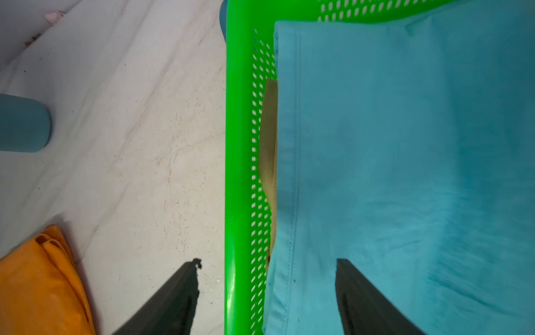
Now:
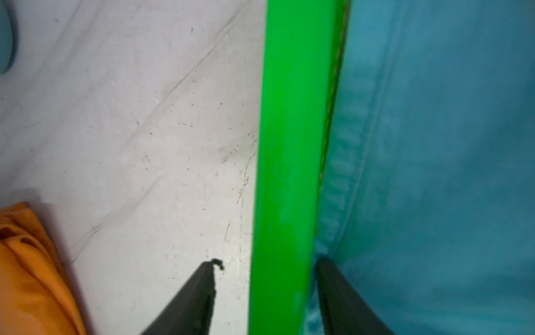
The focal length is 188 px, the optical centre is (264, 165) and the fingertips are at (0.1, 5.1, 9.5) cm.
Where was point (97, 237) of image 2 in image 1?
[96, 235]
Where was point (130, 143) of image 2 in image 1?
[111, 168]
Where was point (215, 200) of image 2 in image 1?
[157, 188]
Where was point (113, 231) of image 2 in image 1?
[105, 227]
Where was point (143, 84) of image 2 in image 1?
[116, 134]
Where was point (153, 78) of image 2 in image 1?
[121, 129]
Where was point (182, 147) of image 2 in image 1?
[138, 163]
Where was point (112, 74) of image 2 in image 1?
[101, 132]
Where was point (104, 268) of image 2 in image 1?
[101, 255]
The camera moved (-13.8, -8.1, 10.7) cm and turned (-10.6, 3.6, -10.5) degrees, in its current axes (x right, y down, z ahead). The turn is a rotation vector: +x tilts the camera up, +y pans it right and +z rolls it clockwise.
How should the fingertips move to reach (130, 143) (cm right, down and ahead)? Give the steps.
In image 1: (111, 168)
Lens distortion: small
Without the rotation = (111, 168) rotated by (10.6, -3.6, 10.5) degrees = (91, 100)
Parallax in y = 100 - 143 = -43 px
Pixels from centre = 100 - 165 = -65 px
Depth = (focal length * move down - pixels from centre * move ahead) / parallax = (188 * (-8.1) - (-65) * 10.7) / (-43) = (-1522.8 - (-695.5)) / (-43) = -827.3 / (-43) = 19.2 cm
Right of the camera ~ -13.8 cm
Down from the camera ~ -2.1 cm
From the fingertips = (right, down, depth) - fingertips = (-13.8, -2.1, 19.2) - (0.1, 5.1, 9.5) = (-13.9, -7.2, 9.7) cm
Would closing now pinch that exact spot? no
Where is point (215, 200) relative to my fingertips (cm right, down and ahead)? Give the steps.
In image 1: (157, 188)
Lens distortion: small
Without the rotation = (157, 188) rotated by (10.6, -3.6, 10.5) degrees = (141, 132)
Parallax in x = 141 - 215 = -74 px
Pixels from centre = 141 - 264 = -123 px
Depth = (focal length * move right - pixels from centre * move ahead) / parallax = (188 * (-13.8) - (-123) * 10.7) / (-74) = (-2594.4 - (-1316.1)) / (-74) = -1278.3 / (-74) = 17.3 cm
Right of the camera ~ -4.5 cm
Down from the camera ~ 3.0 cm
From the fingertips = (right, down, depth) - fingertips = (-4.5, 3.0, 17.3) - (0.1, 5.1, 9.5) = (-4.6, -2.1, 7.8) cm
Would closing now pinch that exact spot? no
